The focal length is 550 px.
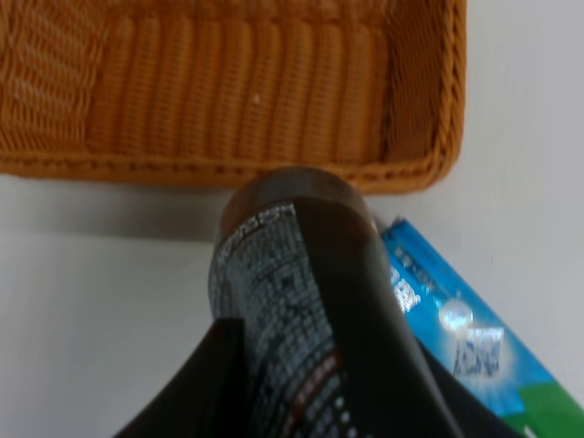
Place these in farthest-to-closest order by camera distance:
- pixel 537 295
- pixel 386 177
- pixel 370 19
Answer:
pixel 370 19
pixel 537 295
pixel 386 177

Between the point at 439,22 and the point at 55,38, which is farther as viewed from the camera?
the point at 55,38

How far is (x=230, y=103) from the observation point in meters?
0.402

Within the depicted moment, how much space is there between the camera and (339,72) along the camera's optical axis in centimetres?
39.9

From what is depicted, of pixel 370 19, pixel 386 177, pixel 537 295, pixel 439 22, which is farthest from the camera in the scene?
pixel 370 19

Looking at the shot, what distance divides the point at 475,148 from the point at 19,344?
35.1cm

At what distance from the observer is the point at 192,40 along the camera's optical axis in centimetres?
42.1

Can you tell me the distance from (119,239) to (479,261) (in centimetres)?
25.5

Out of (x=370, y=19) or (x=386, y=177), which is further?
(x=370, y=19)

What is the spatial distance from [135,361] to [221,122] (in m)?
0.178

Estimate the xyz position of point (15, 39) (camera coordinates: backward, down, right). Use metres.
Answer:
(-0.367, -0.121, -0.181)

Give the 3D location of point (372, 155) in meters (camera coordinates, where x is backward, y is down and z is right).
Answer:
(-0.380, -0.046, 0.057)

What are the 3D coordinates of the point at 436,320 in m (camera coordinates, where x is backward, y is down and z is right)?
(-0.322, 0.057, 0.085)

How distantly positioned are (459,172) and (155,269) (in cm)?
22.7

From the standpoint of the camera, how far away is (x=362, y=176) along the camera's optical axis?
29.3 cm

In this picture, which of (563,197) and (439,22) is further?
(563,197)

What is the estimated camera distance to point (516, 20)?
41.5 cm

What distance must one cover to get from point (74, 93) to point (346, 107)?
0.653ft

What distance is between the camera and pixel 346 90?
39.4 cm

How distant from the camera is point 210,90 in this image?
0.407m

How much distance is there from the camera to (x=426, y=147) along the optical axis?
0.303 m

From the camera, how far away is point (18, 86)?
366 mm

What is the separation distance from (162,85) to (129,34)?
0.179ft
